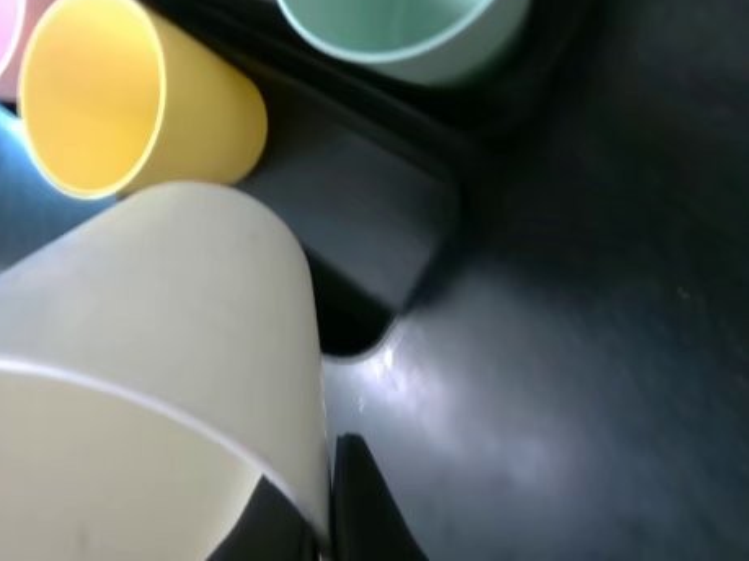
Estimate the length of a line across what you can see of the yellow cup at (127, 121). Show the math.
Physical size ≈ 7.0 cm
Endpoints: (75, 196), (187, 36)
Size in the image = √((187 − 75)² + (196 − 36)²) = 195 px
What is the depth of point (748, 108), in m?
0.178
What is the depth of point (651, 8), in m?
0.187
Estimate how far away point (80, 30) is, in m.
0.200
